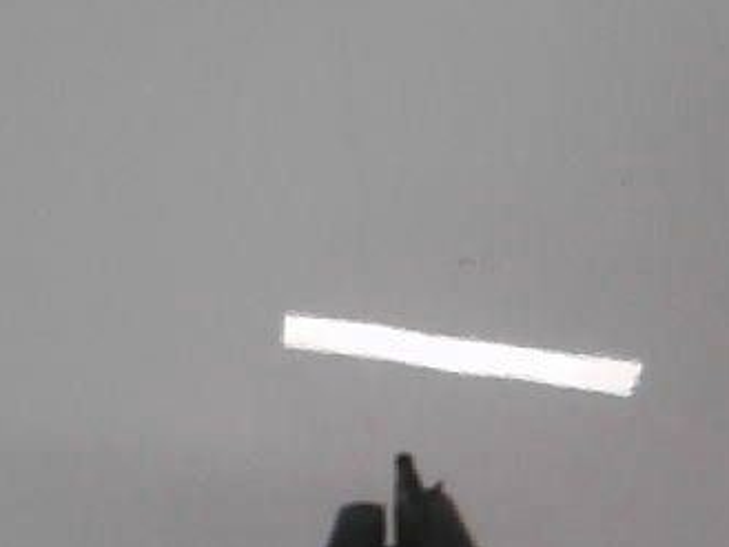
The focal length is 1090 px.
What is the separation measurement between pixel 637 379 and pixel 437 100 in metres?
0.106

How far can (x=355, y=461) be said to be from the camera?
329mm

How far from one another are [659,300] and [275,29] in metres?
0.146

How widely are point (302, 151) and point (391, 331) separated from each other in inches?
2.46

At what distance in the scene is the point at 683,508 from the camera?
327 millimetres

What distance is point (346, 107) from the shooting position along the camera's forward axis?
0.342 meters

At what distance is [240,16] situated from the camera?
1.132 feet

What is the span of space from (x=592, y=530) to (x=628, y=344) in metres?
0.057

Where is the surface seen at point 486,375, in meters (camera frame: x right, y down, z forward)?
(0.037, 0.031, 0.332)

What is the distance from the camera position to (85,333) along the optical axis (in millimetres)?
334

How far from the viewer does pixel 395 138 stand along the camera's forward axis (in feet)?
1.116

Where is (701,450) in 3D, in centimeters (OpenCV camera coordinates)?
(10.2, 5.4, 32.9)

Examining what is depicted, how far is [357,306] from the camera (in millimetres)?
335

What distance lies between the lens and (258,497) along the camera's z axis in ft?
1.074

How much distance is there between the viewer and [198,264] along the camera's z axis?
336 millimetres

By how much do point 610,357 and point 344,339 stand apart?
0.267 feet

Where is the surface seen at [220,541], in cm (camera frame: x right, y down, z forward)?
(-4.3, 8.0, 32.6)

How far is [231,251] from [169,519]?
8.3 cm
